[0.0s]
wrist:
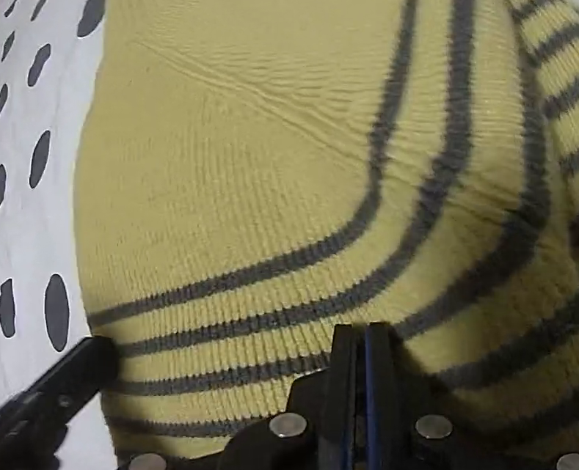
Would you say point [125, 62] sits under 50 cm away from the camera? Yes
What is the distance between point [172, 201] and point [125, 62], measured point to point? About 10.0 cm
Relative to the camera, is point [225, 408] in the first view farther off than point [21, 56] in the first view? No
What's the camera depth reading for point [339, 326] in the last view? About 11.5 cm
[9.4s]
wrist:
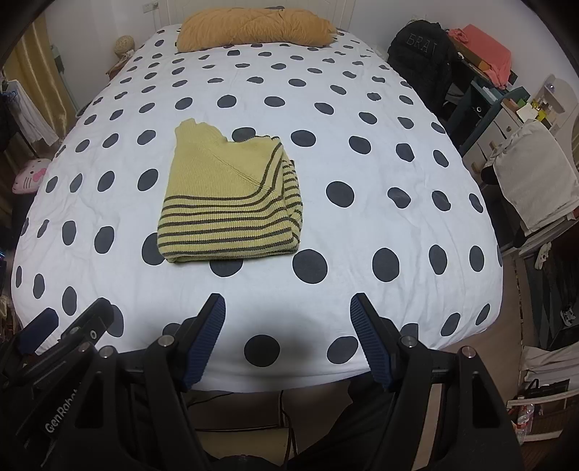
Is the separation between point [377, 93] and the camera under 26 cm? No
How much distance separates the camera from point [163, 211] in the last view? About 32.4 cm
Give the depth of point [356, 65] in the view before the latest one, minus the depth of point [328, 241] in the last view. -26.8 cm
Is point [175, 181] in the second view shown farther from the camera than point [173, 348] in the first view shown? Yes
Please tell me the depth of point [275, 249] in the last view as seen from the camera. About 34.9 cm
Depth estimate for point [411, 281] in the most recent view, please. About 37.2 cm
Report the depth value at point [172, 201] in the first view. About 16.0 cm
